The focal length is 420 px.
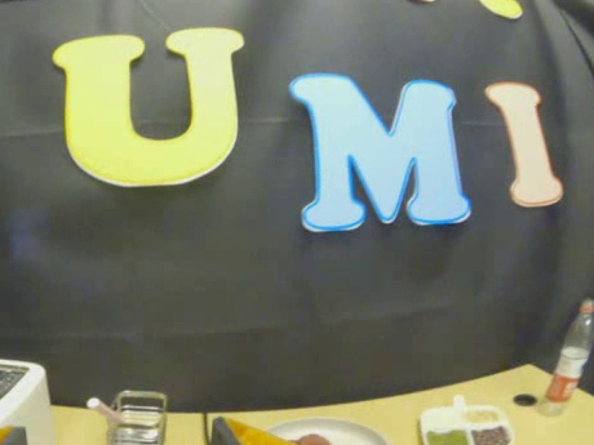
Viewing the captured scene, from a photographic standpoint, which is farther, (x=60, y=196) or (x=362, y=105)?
(x=362, y=105)

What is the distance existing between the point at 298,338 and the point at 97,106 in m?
0.601

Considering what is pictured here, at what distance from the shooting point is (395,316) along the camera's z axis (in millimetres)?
781

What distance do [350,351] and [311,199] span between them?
32.8 centimetres

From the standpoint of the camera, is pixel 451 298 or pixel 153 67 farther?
pixel 451 298

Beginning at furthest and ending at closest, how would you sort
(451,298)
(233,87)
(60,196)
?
(451,298) > (233,87) > (60,196)

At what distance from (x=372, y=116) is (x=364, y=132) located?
0.140 ft

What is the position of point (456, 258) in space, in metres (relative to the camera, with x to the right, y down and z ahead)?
(0.342, 0.079, 0.821)

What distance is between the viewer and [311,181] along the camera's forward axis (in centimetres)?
74.4

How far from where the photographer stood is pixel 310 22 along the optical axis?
0.772 m

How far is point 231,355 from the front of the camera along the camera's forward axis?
2.300 feet

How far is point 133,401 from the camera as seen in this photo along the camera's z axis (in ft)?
1.779

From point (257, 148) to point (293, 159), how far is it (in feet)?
0.223

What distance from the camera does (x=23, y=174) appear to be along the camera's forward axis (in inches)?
23.85

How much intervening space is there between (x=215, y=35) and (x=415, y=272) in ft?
2.086

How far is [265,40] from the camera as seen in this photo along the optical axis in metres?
0.744

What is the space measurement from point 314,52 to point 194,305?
1.937 ft

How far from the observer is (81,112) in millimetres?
640

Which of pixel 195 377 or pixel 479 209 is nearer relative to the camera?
pixel 195 377

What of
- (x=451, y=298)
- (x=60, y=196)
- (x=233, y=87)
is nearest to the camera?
(x=60, y=196)

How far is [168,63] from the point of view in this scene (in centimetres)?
69.1

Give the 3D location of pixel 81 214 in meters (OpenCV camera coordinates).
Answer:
(-0.363, -0.016, 0.634)

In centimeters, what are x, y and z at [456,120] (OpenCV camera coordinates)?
(36.8, -23.7, 83.9)
